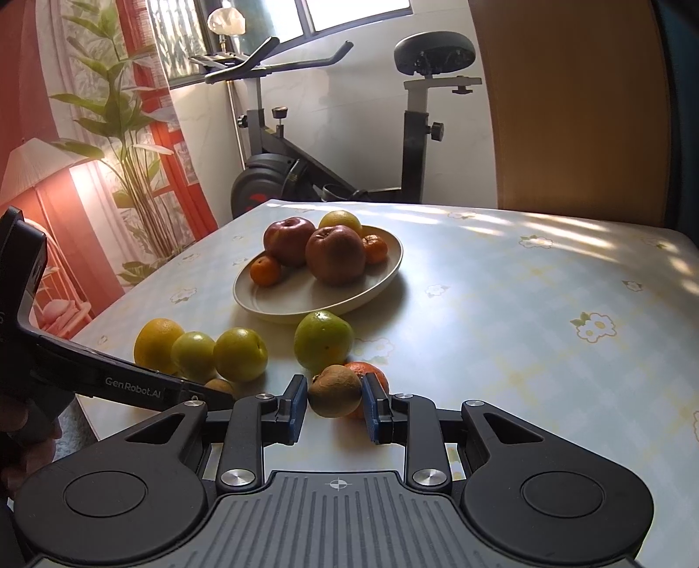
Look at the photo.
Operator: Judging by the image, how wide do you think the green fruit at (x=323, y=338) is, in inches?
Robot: 1.7 in
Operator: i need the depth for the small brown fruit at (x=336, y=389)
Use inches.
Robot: 5.3 in
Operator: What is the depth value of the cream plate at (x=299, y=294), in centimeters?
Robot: 36.3 cm
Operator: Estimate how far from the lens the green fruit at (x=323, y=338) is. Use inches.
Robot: 9.6 in
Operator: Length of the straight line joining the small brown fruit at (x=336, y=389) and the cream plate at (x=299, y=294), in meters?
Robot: 0.236 m
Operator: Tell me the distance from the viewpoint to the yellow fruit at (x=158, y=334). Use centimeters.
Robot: 27.8 cm
